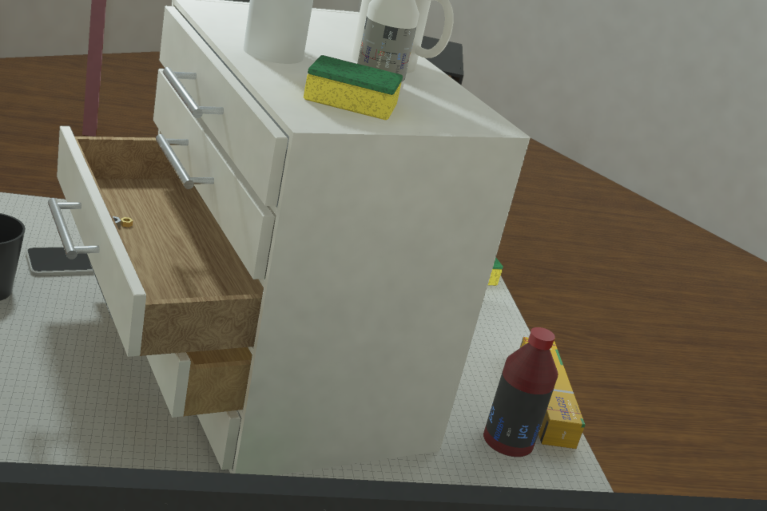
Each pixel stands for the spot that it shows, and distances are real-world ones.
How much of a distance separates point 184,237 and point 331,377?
0.27 meters

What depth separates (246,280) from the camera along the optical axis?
3.779ft

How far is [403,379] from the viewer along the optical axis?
1140 millimetres

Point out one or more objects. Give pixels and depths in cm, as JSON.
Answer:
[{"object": "bottle", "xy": [522, 396], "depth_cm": 120.9}]

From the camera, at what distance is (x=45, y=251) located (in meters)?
1.44

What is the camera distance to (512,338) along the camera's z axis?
150.9cm

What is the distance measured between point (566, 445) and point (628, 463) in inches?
50.32

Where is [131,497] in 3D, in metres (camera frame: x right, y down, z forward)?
(-0.172, 0.165, 0.677)

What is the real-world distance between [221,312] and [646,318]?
95.36 inches

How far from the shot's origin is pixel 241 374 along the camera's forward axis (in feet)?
3.45

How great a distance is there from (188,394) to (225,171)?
0.779 ft

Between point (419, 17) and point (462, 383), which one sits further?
point (462, 383)

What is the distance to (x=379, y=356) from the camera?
1.11 metres

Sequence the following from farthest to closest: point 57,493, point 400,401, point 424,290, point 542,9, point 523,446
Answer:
point 542,9
point 523,446
point 400,401
point 424,290
point 57,493

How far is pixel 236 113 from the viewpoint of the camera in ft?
3.34

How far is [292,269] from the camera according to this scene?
0.99m

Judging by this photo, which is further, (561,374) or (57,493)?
(561,374)

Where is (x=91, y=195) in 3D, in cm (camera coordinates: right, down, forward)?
(-32.6, -6.7, 110.9)
